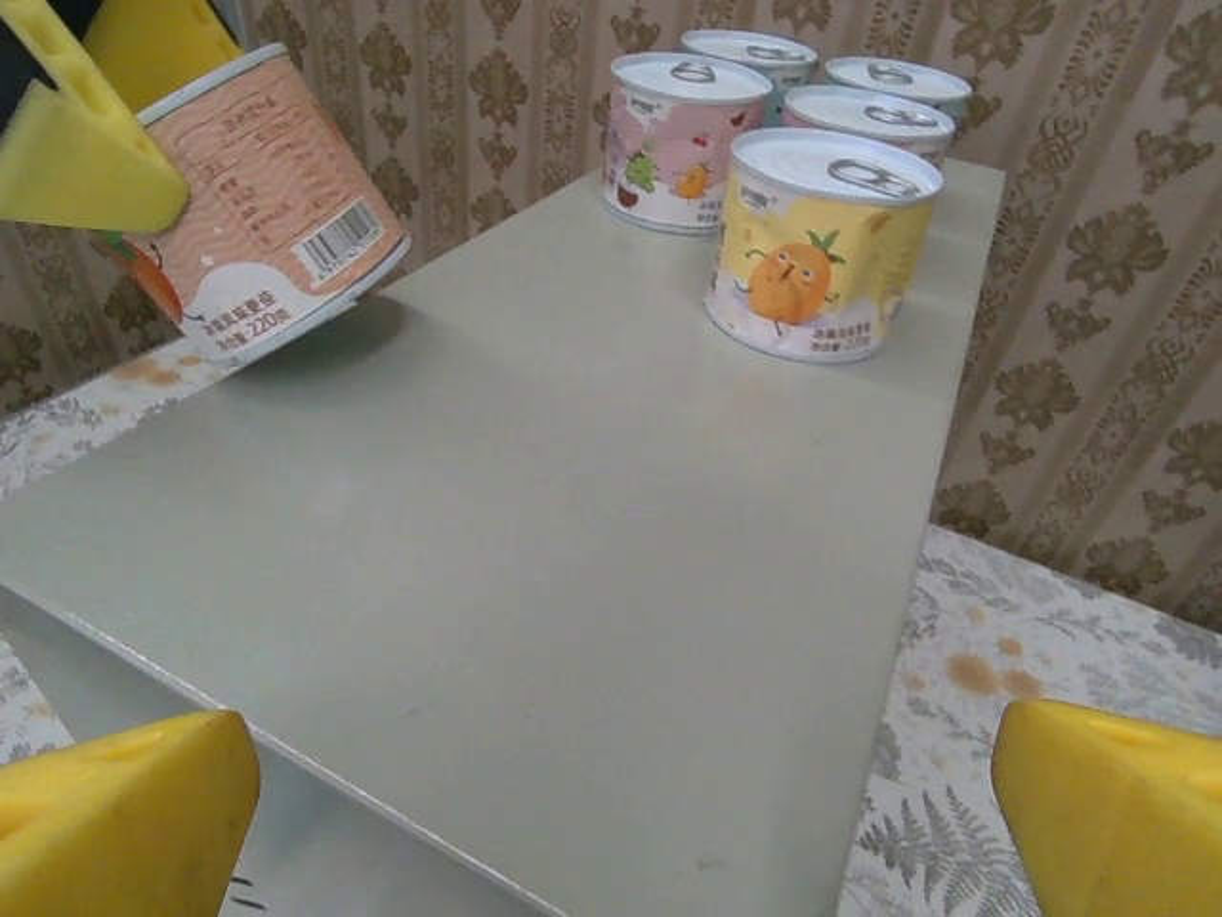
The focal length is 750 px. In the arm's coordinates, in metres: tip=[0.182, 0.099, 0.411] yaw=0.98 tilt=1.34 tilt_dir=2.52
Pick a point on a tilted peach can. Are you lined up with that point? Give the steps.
Tilted peach can: at (258, 201)
Spot straight below the gripper: (595, 907)
Error right in the image: about -0.093 m
Error up in the image: about 0.144 m
Image right, in the arm's axes = (cos(yaw), sin(yaw)) = (cos(0.98), sin(0.98)) = (0.557, 0.830)
Image up, in the arm's axes = (-sin(yaw), cos(yaw)) = (-0.830, 0.557)
Move = error right * image right + error up * image up = -0.093 * (0.557, 0.830) + 0.144 * (-0.830, 0.557) = (-0.171, 0.003) m
New position = tip + move = (0.182, 0.099) + (-0.171, 0.003) = (0.011, 0.102) m
Length of the move = sqrt((-0.171)^2 + 0.003^2) = 0.171 m
Lined up (within 0.02 m)? 0.171 >= 0.02, so no
